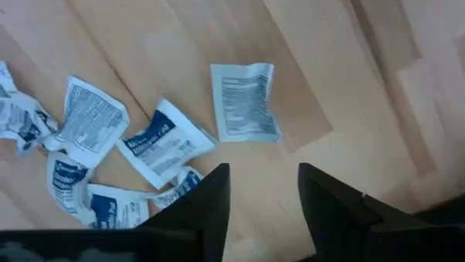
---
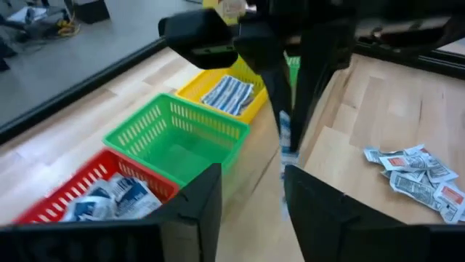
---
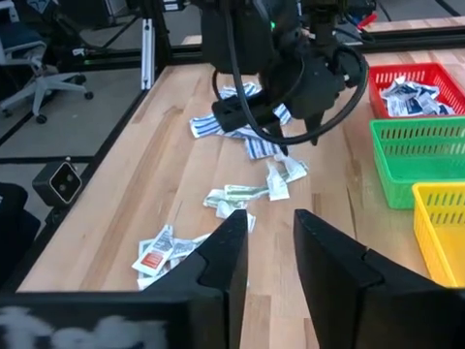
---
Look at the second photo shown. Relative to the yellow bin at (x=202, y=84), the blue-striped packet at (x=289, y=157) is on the right in the image.
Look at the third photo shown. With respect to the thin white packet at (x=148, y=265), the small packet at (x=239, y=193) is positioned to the right in the frame.
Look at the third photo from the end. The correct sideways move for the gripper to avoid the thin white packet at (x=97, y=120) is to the right.
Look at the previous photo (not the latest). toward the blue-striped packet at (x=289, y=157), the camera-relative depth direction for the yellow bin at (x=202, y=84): closer
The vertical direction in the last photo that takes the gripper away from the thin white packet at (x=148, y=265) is up.
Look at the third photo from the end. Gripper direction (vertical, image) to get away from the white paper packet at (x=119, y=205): up.
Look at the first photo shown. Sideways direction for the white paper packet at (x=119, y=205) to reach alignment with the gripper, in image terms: right.
